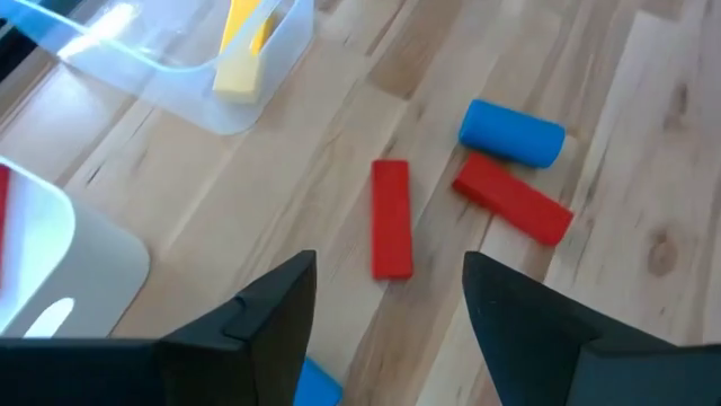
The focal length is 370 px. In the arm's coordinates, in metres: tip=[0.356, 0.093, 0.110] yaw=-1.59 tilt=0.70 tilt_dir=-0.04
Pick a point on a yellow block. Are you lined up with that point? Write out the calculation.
Yellow block: pixel (239, 74)
Spot straight below the gripper: (377, 307)
Error right in the picture ≈ -0.080 m
Error up in the picture ≈ 0.124 m
Picture right, in the arm's axes = (cos(yaw), sin(yaw)) = (cos(-1.59), sin(-1.59)) = (-0.019, -1.000)
Picture up, in the arm's axes = (-sin(yaw), cos(yaw)) = (1.000, -0.019)
Move = error right × picture right + error up × picture up = -0.080 × (-0.019, -1.000) + 0.124 × (1.000, -0.019) = (0.126, 0.078) m
New position = tip + move = (0.356, 0.093) + (0.126, 0.078) = (0.482, 0.171) m
Distance to move = √(0.126² + 0.078²) = 0.148 m
Lined up (within 0.02 m)? 0.148 ≥ 0.02, so no
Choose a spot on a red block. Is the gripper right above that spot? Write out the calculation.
Red block: pixel (484, 182)
Spot straight below the gripper: (377, 307)
Error right in the picture ≈ 0.073 m
Error up in the picture ≈ 0.077 m
Picture right, in the arm's axes = (cos(yaw), sin(yaw)) = (cos(-1.59), sin(-1.59)) = (-0.019, -1.000)
Picture up, in the arm's axes = (-sin(yaw), cos(yaw)) = (1.000, -0.019)
Move = error right × picture right + error up × picture up = 0.073 × (-0.019, -1.000) + 0.077 × (1.000, -0.019) = (0.076, -0.074) m
New position = tip + move = (0.356, 0.093) + (0.076, -0.074) = (0.432, 0.019) m
Distance to move = √(0.076² + (-0.074)²) = 0.106 m
Lined up (within 0.02 m)? 0.106 ≥ 0.02, so no
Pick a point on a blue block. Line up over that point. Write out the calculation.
Blue block: pixel (501, 131)
Spot straight below the gripper: (377, 307)
Error right in the picture ≈ 0.084 m
Error up in the picture ≈ 0.109 m
Picture right, in the arm's axes = (cos(yaw), sin(yaw)) = (cos(-1.59), sin(-1.59)) = (-0.019, -1.000)
Picture up, in the arm's axes = (-sin(yaw), cos(yaw)) = (1.000, -0.019)
Move = error right × picture right + error up × picture up = 0.084 × (-0.019, -1.000) + 0.109 × (1.000, -0.019) = (0.107, -0.086) m
New position = tip + move = (0.356, 0.093) + (0.107, -0.086) = (0.463, 0.007) m
Distance to move = √(0.107² + (-0.086)²) = 0.137 m
Lined up before the move (within 0.02 m)? 0.137 ≥ 0.02, so no
